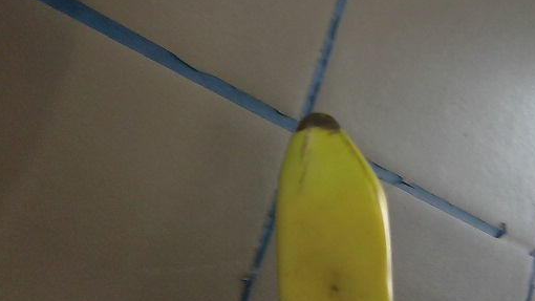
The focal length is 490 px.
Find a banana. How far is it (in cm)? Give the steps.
Location: (333, 232)
Edges: (277, 224), (387, 219)
Apparent size = sqrt((387 - 277)^2 + (224 - 219)^2) = 110 px
Real size ≈ 3.3 cm
Depth = focal length * real size / apparent size = 490 * 3.3 / 110 = 14.7 cm
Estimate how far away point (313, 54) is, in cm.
39.1
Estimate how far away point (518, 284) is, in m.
0.60
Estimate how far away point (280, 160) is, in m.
0.37
